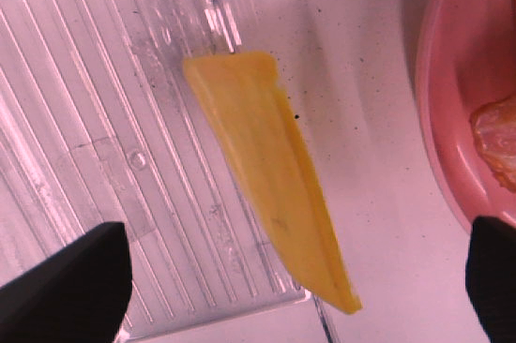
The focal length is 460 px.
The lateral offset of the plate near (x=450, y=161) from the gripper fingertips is 0.063 metres to the right.
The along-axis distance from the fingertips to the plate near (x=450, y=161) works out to 0.071 metres.
